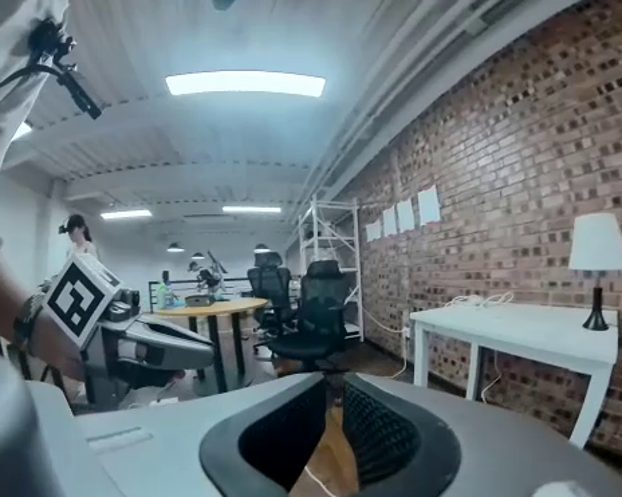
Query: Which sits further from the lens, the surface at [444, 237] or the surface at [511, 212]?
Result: The surface at [444, 237] is further.
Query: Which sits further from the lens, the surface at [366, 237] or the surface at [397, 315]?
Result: The surface at [366, 237] is further.
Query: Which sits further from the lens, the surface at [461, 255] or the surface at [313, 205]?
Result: The surface at [313, 205] is further.
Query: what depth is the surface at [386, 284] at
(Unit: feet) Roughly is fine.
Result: The depth is 7ft.
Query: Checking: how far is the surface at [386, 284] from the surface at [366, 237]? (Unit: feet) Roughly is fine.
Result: It's about 2ft.
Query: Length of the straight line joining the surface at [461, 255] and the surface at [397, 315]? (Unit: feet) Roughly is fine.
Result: Straight line: 3ft.
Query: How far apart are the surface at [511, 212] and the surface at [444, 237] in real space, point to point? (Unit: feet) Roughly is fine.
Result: About 2ft.
